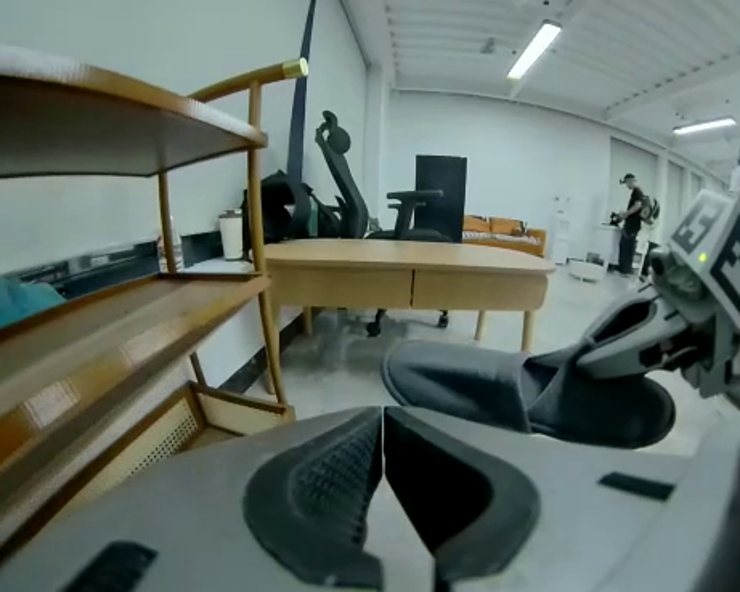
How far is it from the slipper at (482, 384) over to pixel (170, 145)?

Around 46.2 cm.

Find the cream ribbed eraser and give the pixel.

I can't spot any cream ribbed eraser.

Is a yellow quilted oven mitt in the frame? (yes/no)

no

